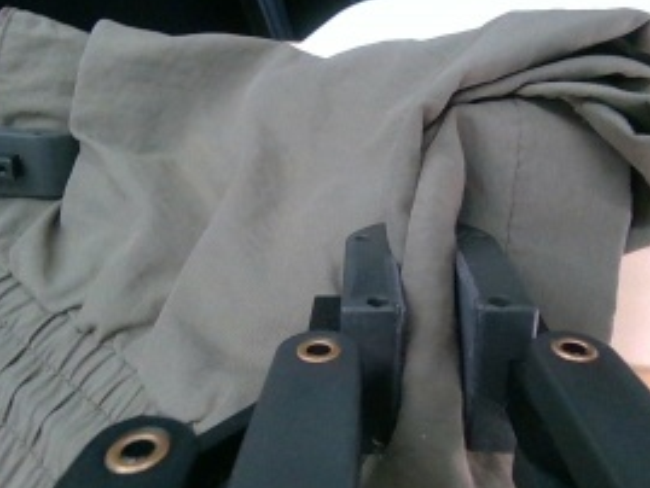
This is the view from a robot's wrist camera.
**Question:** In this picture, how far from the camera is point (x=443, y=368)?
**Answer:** 0.084m

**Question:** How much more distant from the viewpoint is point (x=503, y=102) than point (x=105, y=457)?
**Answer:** 0.041m

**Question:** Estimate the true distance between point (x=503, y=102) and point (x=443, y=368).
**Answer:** 0.051m

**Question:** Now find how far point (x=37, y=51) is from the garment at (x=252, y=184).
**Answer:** 0.111m

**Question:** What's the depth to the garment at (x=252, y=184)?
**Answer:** 0.159m

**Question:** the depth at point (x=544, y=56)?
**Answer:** 0.095m

